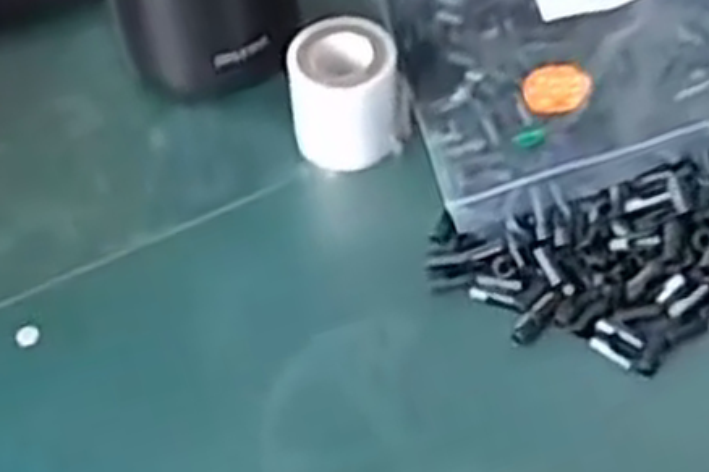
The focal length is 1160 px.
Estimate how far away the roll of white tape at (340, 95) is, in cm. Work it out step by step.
Endpoints: (346, 16), (346, 174)
True size: about 7.1 cm
Size in the image = 174 - 16 = 158 px
Distance = focal length * true size / size in the image = 1160 * 7.1 / 158 = 52.1 cm
